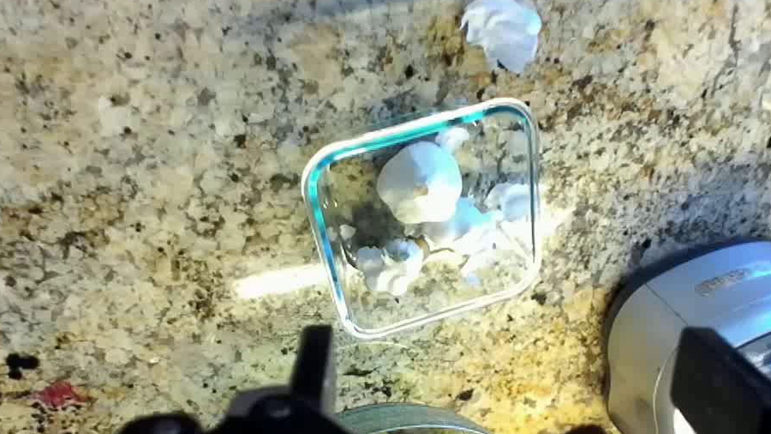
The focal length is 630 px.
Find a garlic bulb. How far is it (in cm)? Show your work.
Pixel: (418, 187)
Edges: (398, 153), (449, 218)
Span in pixels = √((449 − 398)² + (218 − 153)²) = 83 px
Physical span ≈ 6.1 cm
Distance from the camera = focal length × physical span / span in pixels = 630 × 6.1 / 83 = 46.3 cm
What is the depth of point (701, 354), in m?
0.149
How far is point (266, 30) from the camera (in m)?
0.402
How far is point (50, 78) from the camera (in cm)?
38.5
